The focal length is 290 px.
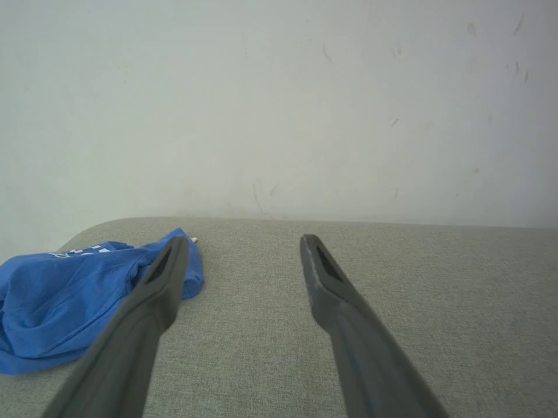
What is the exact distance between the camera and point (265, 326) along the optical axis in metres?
0.269

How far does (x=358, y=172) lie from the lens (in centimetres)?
54.4

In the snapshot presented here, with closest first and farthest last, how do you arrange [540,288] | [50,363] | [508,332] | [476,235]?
[50,363] < [508,332] < [540,288] < [476,235]

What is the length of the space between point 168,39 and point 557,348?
591 mm

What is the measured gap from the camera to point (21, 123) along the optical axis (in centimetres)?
52.3

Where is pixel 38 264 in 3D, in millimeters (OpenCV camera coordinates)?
(-210, 49, 229)

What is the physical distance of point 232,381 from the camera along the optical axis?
0.226 m

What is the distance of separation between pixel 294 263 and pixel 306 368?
5.30 inches

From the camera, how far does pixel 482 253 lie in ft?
1.163

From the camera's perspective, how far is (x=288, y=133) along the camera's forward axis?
51.0cm

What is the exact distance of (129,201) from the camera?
0.625 meters

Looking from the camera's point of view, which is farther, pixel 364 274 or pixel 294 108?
pixel 294 108

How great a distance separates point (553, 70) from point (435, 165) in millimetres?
207

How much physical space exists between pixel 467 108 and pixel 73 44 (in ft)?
2.171

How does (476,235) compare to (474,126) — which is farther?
(474,126)

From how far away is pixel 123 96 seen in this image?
1.600 feet

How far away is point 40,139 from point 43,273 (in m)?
0.476

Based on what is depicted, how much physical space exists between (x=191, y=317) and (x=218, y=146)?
343mm

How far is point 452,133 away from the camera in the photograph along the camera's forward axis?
491mm

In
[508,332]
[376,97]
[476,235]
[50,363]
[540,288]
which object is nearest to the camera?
[50,363]

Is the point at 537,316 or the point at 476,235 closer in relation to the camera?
the point at 537,316

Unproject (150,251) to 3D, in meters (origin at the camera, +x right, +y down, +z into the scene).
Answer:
(-0.145, 0.048, 0.310)

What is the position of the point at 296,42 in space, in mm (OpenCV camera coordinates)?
(26, -254, 428)
